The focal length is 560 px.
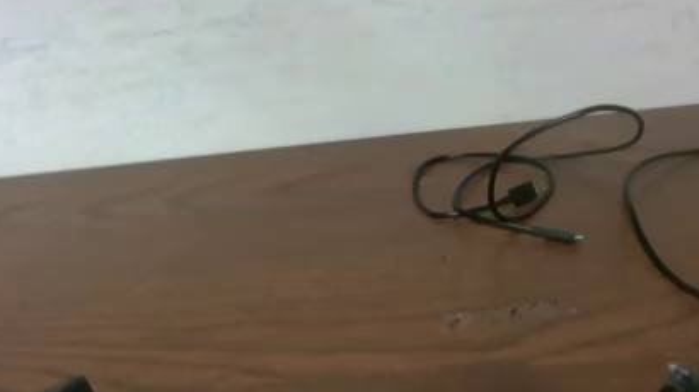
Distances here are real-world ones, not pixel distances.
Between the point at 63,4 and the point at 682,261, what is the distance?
1.969ft

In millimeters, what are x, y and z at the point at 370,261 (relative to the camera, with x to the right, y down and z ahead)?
(16, 49, 412)

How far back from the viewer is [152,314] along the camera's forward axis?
395mm

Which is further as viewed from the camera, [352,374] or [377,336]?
[377,336]

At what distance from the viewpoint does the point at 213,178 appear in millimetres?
582

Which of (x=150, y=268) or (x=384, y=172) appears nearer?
(x=150, y=268)

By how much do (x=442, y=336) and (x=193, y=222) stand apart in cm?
27.1

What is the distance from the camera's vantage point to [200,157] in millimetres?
640

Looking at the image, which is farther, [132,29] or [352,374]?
[132,29]

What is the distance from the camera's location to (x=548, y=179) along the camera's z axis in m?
0.477

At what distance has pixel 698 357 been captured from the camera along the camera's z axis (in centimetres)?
28.8

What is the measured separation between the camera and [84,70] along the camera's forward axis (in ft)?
1.983

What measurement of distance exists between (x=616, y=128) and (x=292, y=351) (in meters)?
0.399

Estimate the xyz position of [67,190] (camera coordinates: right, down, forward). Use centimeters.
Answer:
(-30.6, -0.6, 61.1)

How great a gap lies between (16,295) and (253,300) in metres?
0.206

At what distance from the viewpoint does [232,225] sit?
490 millimetres

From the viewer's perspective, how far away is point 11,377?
1.180ft

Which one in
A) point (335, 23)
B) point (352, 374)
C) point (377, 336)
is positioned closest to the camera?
point (352, 374)

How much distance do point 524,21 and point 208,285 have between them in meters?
0.392

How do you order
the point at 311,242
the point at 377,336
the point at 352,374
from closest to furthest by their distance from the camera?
1. the point at 352,374
2. the point at 377,336
3. the point at 311,242

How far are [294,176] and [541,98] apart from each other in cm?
27.3

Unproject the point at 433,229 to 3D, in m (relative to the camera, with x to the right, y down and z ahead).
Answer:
(0.067, 0.027, 0.436)

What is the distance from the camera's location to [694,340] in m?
0.299
